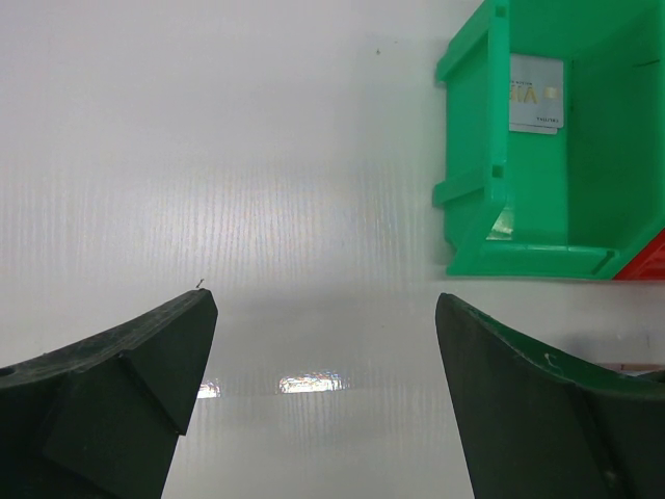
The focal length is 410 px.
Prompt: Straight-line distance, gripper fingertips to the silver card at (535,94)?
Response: Around 257mm to the silver card at (535,94).

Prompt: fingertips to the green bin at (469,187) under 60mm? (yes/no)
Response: No

